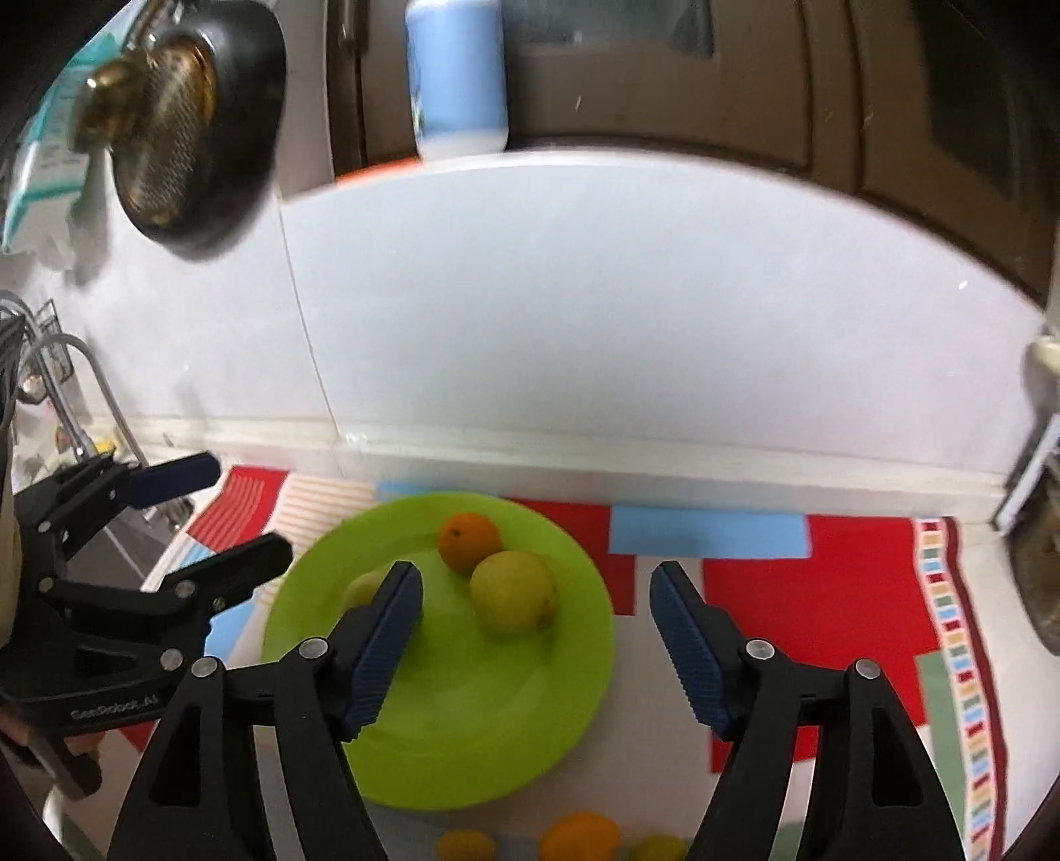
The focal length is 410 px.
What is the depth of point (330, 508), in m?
0.31
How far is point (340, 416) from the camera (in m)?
0.31
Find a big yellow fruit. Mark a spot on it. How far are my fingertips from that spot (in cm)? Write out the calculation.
Where the fingertips would meet: at (539, 567), depth ~ 12.9 cm
Big yellow fruit: at (513, 587), depth ~ 20.7 cm
Forward = object depth - fingertip depth = 20.7 - 12.9 = 7.8 cm
Right of the fingertips ~ -1.3 cm
Down from the fingertips ~ 3.3 cm
Total distance = sqrt(forward**2 + right**2 + down**2) = sqrt(7.8**2 + (-1.3)**2 + 3.3**2) = 8.6 cm
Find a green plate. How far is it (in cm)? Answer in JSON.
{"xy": [480, 712], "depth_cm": 18.7}
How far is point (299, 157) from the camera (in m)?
0.20
